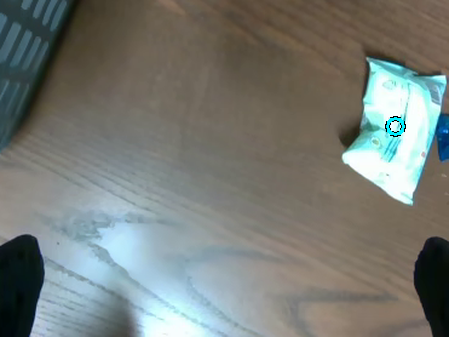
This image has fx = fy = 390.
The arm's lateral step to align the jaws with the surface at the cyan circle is 15.0 cm right.
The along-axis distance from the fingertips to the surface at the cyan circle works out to 24.0 cm.
